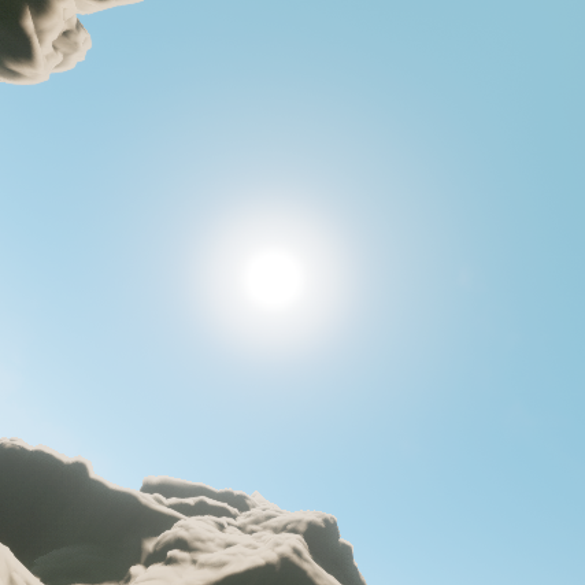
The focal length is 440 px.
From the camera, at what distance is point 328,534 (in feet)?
169

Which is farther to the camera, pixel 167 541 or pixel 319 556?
pixel 319 556

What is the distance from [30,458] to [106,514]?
11181 millimetres

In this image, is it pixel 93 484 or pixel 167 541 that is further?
pixel 93 484

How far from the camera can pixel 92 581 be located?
31.8 metres

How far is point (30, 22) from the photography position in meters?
22.1

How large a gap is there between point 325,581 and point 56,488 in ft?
97.3

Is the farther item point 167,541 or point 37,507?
point 37,507

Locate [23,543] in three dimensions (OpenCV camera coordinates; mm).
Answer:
(-26493, 24754, 39381)

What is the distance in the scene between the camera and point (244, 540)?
1642 inches

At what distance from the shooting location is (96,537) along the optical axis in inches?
1610

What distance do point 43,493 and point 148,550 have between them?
14.3 m

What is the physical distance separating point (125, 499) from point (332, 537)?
2599 cm

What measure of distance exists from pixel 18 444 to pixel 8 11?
44.2 metres

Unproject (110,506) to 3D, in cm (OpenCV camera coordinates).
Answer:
(-1952, 2289, 4358)

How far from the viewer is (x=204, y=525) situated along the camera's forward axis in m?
43.7

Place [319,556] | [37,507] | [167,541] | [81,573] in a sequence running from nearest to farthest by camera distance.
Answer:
[81,573] → [167,541] → [37,507] → [319,556]

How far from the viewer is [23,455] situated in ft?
151

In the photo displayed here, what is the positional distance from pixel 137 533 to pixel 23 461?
15411 millimetres

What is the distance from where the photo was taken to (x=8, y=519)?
40.0 metres

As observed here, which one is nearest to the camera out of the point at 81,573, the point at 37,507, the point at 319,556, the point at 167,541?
the point at 81,573

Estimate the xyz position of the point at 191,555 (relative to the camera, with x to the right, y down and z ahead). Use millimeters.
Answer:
(-9206, 23710, 36837)

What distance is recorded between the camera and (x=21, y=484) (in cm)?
4295
